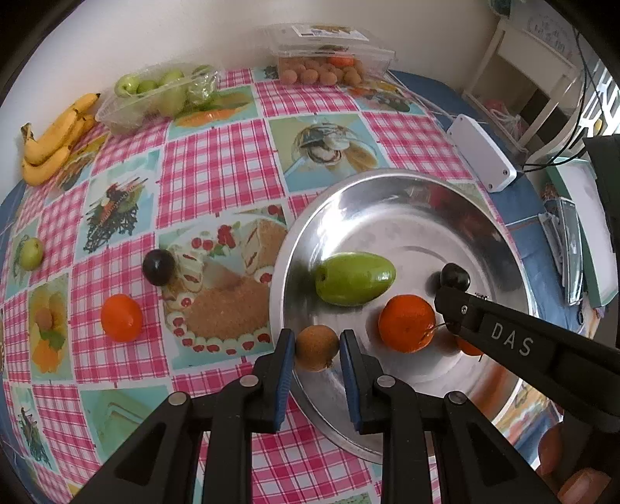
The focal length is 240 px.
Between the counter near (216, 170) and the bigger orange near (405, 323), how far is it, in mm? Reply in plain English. Straight-line distance, the bigger orange near (405, 323) to the counter near (216, 170): 210 mm.
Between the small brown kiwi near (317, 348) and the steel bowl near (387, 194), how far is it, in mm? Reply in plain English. Straight-line distance, the steel bowl near (387, 194) to the small brown kiwi near (317, 348): 141 mm.
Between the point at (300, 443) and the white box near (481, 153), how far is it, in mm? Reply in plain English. Straight-line distance, the white box near (481, 153) to the point at (300, 443): 373 mm.
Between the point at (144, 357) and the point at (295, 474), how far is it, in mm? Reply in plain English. Straight-line distance, the point at (295, 474) to the point at (144, 357): 144 mm.
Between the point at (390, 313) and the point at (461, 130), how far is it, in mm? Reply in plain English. Straight-line distance, the point at (461, 130) to the point at (390, 313): 292 mm.
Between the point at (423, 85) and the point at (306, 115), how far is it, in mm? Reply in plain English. Straight-line distance, the point at (306, 115) to the point at (423, 85): 321 mm.
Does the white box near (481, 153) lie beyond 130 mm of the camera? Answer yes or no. Yes.
